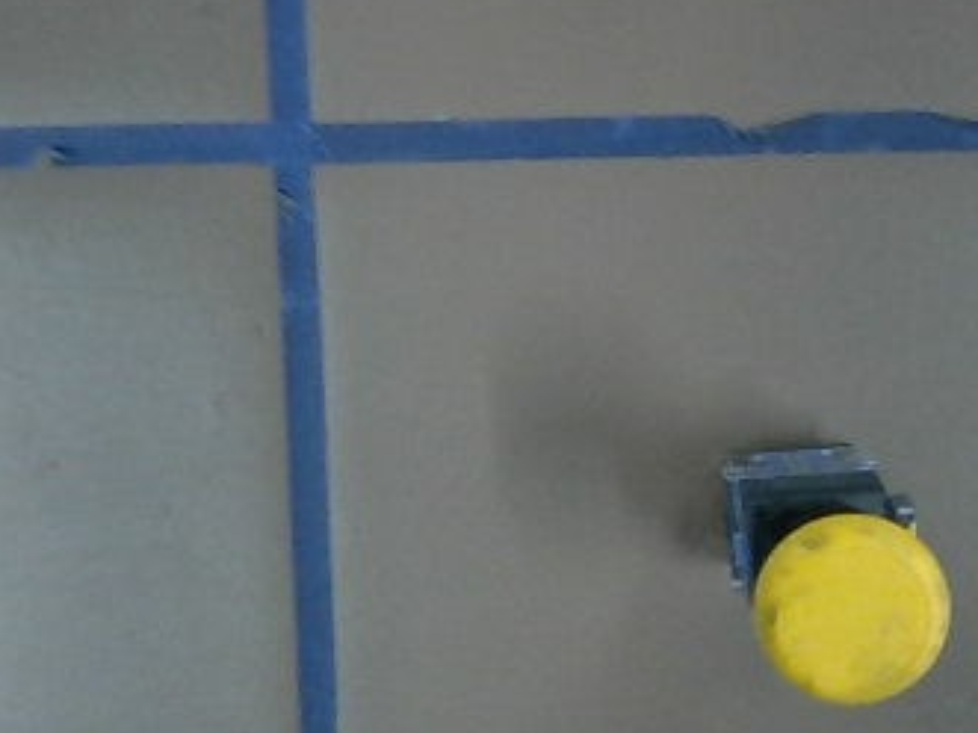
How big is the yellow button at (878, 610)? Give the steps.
Actual size ≈ 3.7 cm
Edge pixels: (754, 610), (949, 610)
Size in the image = 949 − 754 = 195 px
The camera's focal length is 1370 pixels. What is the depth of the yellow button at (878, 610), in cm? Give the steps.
Distance = focal length × actual size / size in the image = 1370 × 3.7 / 195 = 26.0 cm
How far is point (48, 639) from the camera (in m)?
0.346
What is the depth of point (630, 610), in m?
0.343
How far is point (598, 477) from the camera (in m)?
0.339
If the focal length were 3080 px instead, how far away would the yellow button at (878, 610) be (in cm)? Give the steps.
Distance = focal length × actual size / size in the image = 3080 × 3.7 / 195 = 58.4 cm
